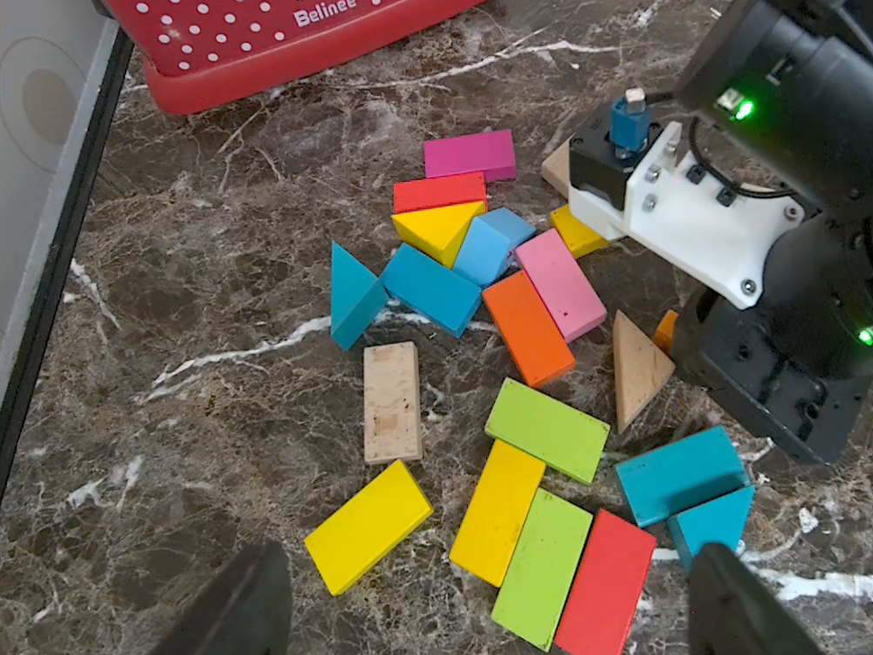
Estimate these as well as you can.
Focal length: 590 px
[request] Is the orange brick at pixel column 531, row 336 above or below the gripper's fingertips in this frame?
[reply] Above.
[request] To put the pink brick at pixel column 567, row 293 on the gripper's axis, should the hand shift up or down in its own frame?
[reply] Down.
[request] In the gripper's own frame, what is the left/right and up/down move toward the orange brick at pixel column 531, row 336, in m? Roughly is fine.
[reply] 0.03 meters right / 0.11 meters down.
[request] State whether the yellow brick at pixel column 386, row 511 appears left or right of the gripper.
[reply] Left.
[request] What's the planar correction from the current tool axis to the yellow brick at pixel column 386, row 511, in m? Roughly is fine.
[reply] 0.05 meters left / 0.16 meters down.
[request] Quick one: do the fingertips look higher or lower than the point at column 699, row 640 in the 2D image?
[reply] Higher.
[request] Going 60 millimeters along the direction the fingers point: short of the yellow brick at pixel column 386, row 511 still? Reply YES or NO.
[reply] YES.
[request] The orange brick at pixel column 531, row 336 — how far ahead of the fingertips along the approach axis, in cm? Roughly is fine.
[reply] 21 centimeters.
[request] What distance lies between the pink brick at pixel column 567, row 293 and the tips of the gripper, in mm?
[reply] 253 millimeters.
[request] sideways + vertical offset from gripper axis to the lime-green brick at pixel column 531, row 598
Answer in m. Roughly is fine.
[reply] 0.02 meters right / 0.18 meters down.
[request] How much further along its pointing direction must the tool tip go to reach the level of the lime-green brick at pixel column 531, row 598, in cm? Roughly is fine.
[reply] 11 centimeters.
